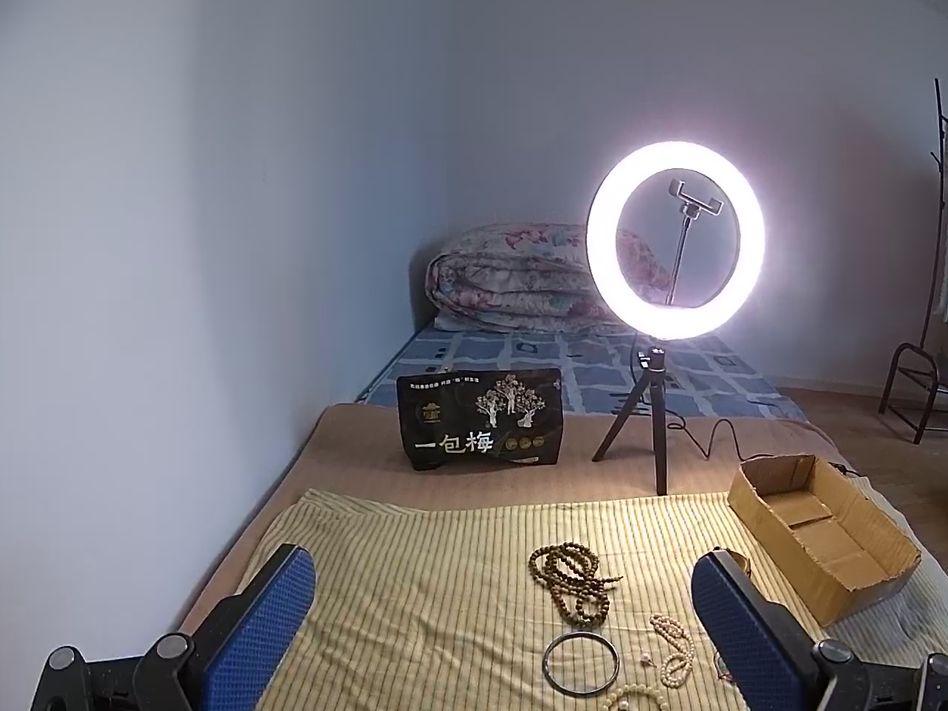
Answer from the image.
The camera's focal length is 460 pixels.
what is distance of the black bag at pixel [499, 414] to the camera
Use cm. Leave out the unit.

65.3

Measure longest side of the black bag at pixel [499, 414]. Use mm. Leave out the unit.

236

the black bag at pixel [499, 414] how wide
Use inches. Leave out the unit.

4.7

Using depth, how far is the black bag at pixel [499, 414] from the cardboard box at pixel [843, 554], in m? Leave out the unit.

0.532

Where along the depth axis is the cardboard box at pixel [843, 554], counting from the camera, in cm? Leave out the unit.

45.7

